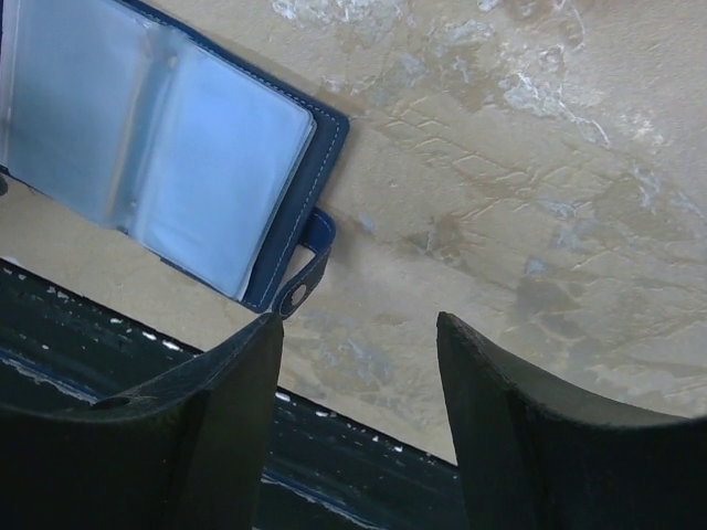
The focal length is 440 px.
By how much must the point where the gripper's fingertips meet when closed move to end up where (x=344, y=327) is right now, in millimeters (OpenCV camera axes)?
(-8, 10, 69)

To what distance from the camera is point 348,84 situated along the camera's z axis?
6.78 inches

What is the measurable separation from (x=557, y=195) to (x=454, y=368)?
0.306ft

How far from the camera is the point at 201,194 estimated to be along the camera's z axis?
188 millimetres

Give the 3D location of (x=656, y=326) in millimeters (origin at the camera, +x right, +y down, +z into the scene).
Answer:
(130, 24, 190)

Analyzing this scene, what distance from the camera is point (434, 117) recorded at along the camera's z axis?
6.75 inches

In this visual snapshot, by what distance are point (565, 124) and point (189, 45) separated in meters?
0.147

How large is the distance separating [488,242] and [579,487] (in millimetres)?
141

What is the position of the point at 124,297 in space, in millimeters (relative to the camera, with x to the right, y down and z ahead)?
(-130, 14, 236)

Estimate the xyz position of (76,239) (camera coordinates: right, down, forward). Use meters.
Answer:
(-0.150, -0.017, 0.226)

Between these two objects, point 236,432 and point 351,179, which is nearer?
point 236,432

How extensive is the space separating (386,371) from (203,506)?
6.05 inches

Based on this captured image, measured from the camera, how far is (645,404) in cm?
20.6

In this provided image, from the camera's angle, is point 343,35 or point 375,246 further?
point 375,246

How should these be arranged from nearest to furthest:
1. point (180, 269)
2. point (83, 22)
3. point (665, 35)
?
point (665, 35) < point (83, 22) < point (180, 269)

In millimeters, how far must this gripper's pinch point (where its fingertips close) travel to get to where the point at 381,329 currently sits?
68

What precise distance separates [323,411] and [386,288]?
0.086 metres

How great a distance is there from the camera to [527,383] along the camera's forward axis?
8.7cm

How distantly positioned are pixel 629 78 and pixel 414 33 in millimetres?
79

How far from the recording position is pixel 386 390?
23.0 centimetres

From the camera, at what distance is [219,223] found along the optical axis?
19.1cm

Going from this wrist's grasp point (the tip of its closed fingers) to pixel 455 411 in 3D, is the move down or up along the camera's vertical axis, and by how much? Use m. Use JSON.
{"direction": "down", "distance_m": 0.021}

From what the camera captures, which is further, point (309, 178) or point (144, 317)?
point (144, 317)

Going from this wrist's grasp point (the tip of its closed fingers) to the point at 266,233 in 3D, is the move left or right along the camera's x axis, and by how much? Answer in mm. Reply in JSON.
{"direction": "left", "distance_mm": 40}

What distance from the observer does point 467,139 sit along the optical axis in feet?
0.566

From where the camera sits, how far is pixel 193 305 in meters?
0.230

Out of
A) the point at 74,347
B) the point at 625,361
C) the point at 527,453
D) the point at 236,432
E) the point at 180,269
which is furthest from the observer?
the point at 74,347
